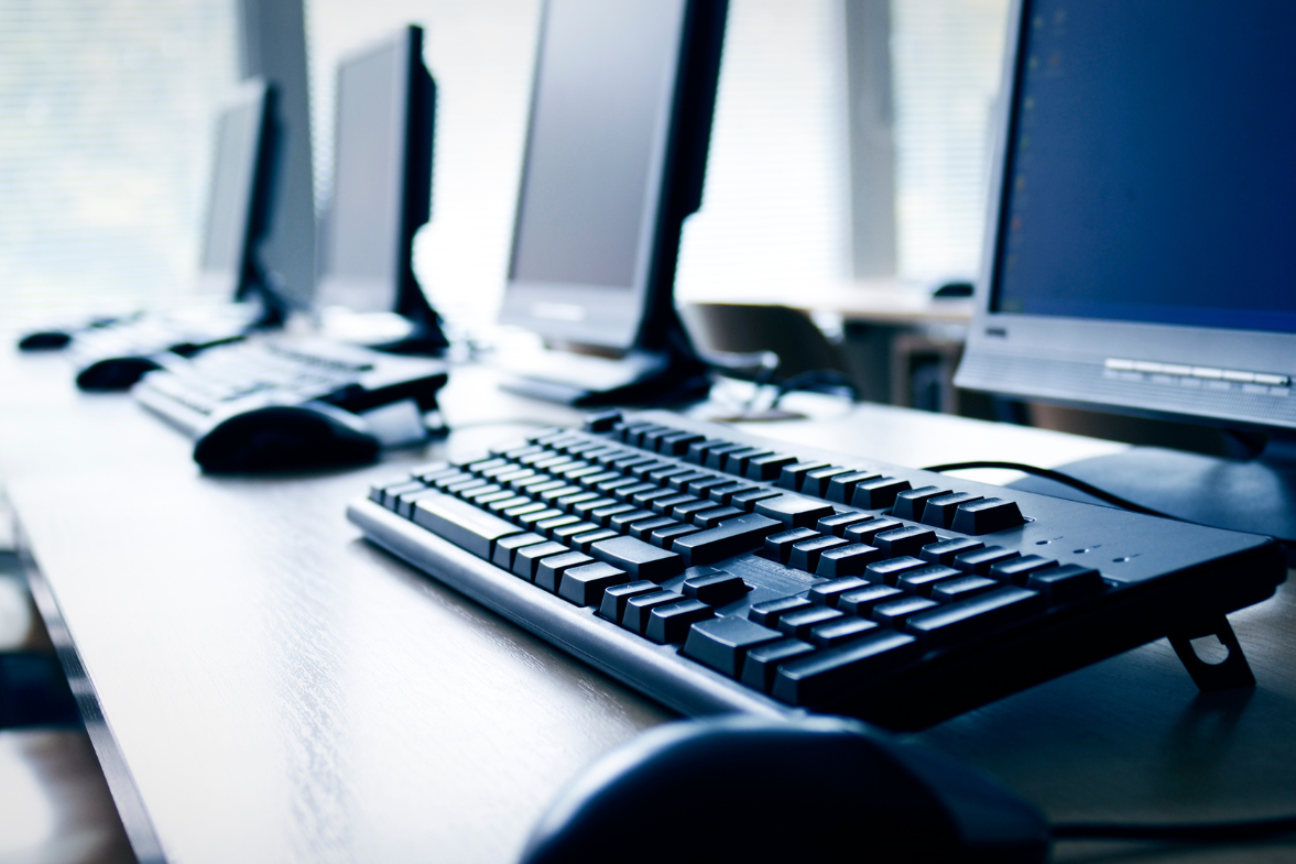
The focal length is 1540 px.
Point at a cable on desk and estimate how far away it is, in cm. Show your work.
Location: (1058, 480)
Opposite edges: (926, 468), (1185, 520)
Apparent size = sqrt((1185 - 926)^2 + (520 - 468)^2) = 264 px
True size ≈ 11.0 cm
Distance from the camera = focal length * true size / apparent size = 1540 * 11.0 / 264 = 64.2 cm
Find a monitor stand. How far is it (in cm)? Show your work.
Location: (611, 375)
Opposite edges: (501, 383), (707, 373)
Apparent size = sqrt((707 - 501)^2 + (383 - 373)^2) = 206 px
True size ≈ 14.4 cm
Distance from the camera = focal length * true size / apparent size = 1540 * 14.4 / 206 = 107.7 cm
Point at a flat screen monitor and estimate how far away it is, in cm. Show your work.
Location: (379, 177)
Opposite edges: (363, 310), (398, 33)
Apparent size = sqrt((398 - 363)^2 + (310 - 33)^2) = 279 px
True size ≈ 27.8 cm
Distance from the camera = focal length * true size / apparent size = 1540 * 27.8 / 279 = 153.4 cm
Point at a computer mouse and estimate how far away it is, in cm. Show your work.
Location: (285, 441)
Opposite edges: (195, 446), (374, 437)
Apparent size = sqrt((374 - 195)^2 + (446 - 437)^2) = 179 px
True size ≈ 10.2 cm
Distance from the camera = focal length * true size / apparent size = 1540 * 10.2 / 179 = 87.8 cm
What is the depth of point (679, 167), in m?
1.00
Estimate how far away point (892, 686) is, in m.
0.46
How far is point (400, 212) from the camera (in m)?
1.44
